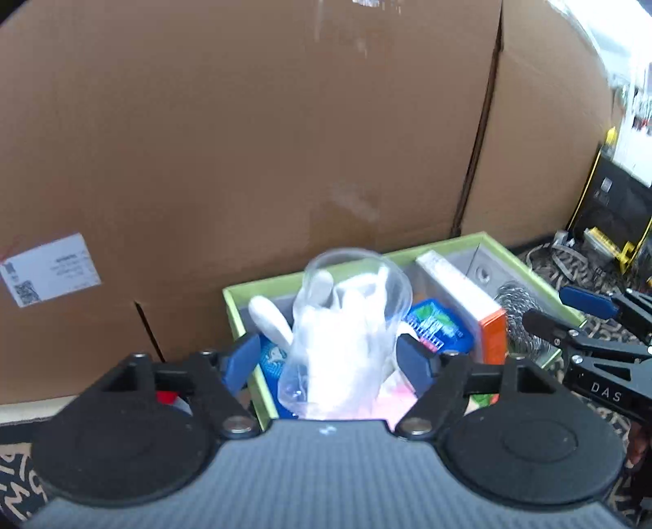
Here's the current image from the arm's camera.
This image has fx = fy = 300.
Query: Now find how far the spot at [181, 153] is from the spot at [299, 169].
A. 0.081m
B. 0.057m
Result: A
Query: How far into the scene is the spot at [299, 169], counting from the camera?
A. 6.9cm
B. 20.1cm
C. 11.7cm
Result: B
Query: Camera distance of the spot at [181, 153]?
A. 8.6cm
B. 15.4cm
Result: B
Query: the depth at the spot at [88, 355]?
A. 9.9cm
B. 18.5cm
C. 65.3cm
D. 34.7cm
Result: B
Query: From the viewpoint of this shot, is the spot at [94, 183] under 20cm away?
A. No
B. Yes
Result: B
